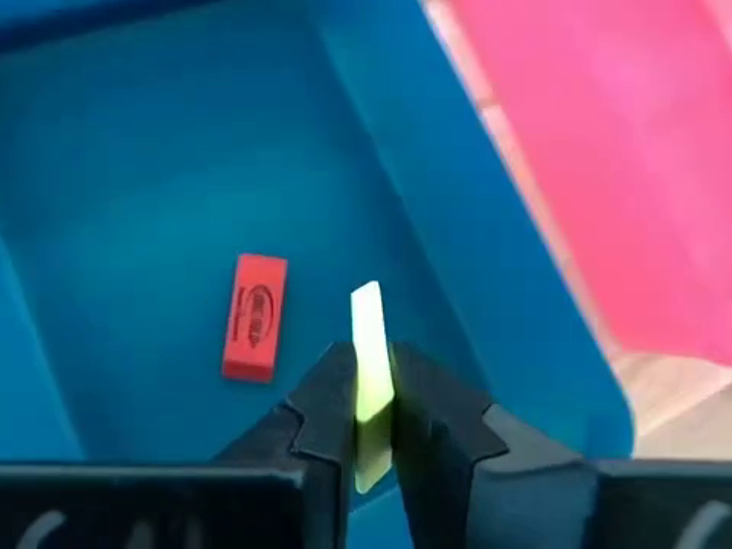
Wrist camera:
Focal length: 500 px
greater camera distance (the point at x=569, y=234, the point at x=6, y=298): the point at x=569, y=234
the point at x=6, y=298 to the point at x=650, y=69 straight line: 0.346 metres
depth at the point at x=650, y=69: 0.294 metres
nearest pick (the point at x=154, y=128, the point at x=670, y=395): the point at x=154, y=128
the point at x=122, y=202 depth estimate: 0.204 metres
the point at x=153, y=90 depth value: 0.217 metres
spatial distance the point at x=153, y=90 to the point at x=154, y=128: 0.019 metres
